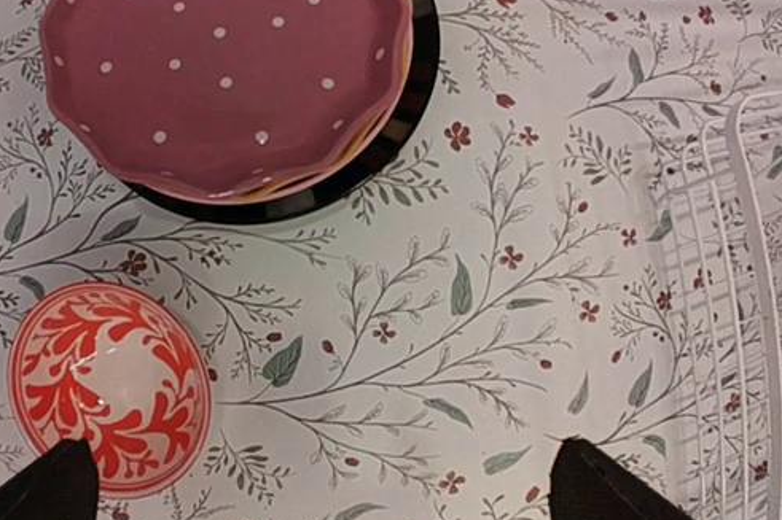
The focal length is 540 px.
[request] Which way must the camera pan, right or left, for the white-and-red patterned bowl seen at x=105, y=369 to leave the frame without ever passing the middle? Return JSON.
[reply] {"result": "right"}
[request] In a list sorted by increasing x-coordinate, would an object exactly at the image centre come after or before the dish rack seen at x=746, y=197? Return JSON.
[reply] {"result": "before"}
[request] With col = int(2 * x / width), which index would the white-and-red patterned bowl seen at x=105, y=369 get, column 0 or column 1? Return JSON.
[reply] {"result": "column 0"}
